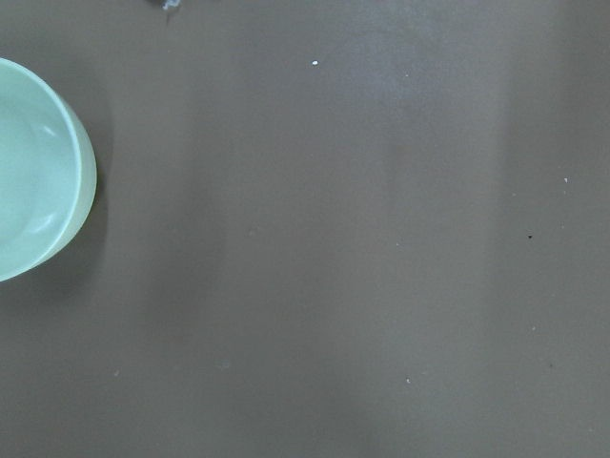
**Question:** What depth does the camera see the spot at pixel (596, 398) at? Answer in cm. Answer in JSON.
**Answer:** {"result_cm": 28.9}

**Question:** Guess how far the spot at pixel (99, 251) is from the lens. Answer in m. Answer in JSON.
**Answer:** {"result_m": 0.311}

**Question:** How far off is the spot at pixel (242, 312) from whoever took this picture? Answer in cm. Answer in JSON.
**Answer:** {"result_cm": 30.4}

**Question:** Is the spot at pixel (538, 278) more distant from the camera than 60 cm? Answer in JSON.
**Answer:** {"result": false}

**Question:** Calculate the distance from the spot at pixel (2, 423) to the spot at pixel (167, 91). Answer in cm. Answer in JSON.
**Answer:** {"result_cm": 26.7}

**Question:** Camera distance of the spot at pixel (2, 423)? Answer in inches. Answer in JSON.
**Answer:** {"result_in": 12.5}

